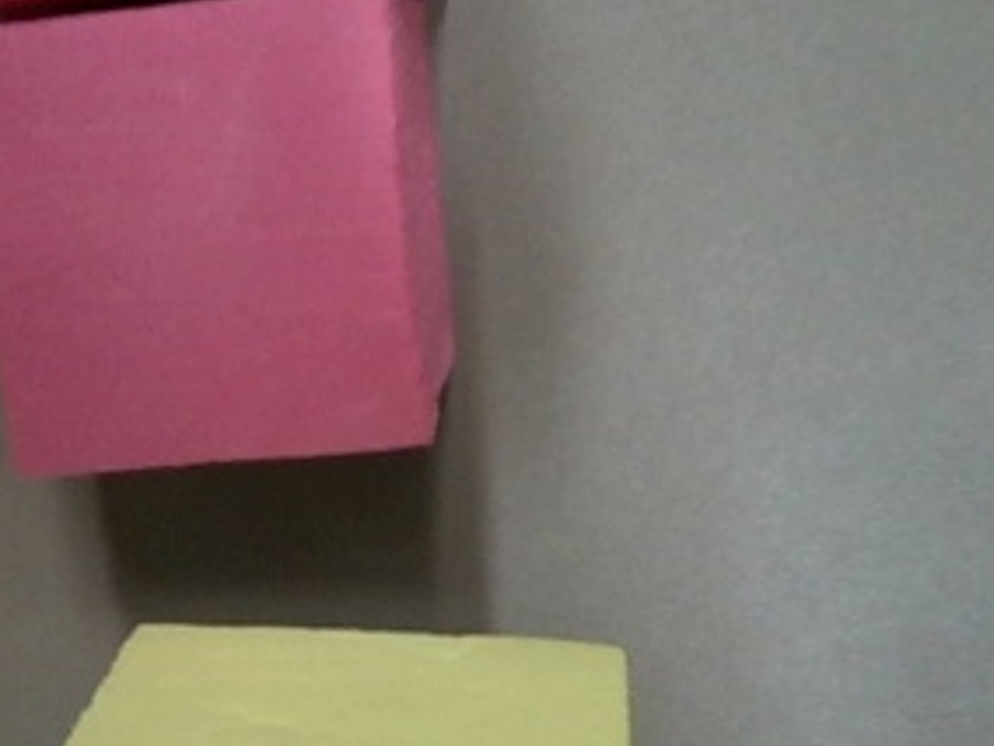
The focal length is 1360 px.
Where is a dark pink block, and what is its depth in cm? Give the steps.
Position in the image: (201, 176)
Edge pixels: (178, 5), (223, 461)
Apparent size = √((223 - 178)² + (461 - 5)²) = 458 px
True size ≈ 5.8 cm
Depth = focal length · true size / apparent size = 1360 · 5.8 / 458 = 17.2 cm
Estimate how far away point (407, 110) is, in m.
0.18
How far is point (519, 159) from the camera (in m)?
0.23
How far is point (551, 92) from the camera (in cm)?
22.3
